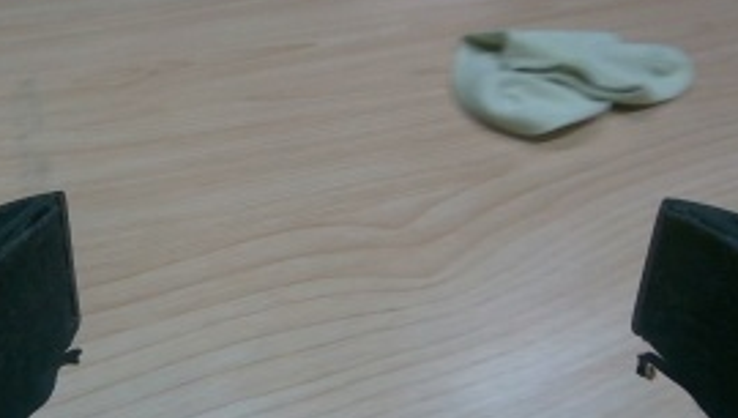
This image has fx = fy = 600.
If I'm looking through this camera, how far away is the surface at (42, 64)?

302 mm

what depth is the surface at (288, 159) at

245 mm

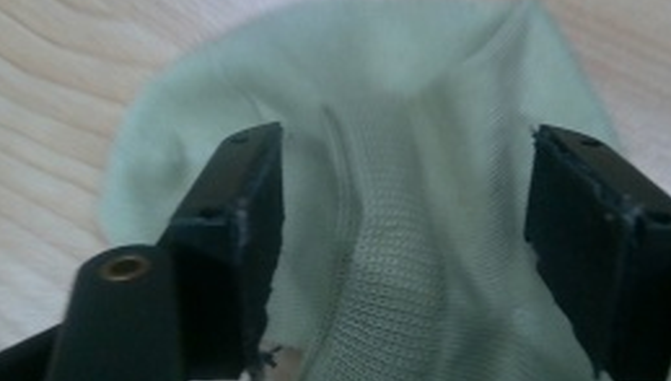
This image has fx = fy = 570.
If I'm looking through this camera, how far away is the surface at (244, 219)?

71 mm

what depth is the surface at (612, 320) at

71 mm

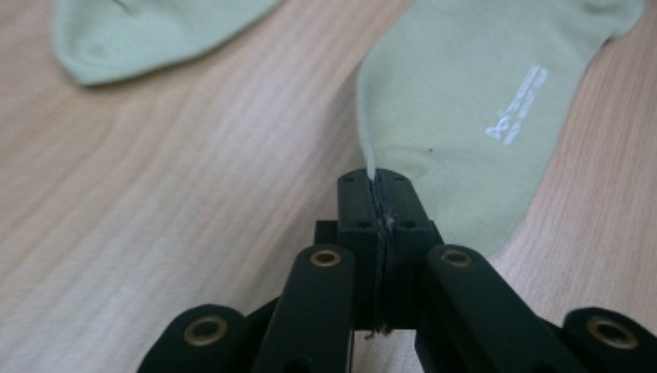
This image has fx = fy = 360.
If I'm looking through this camera, how far away is the surface at (161, 191)?

121 mm

what depth is the surface at (146, 266) at

111 mm

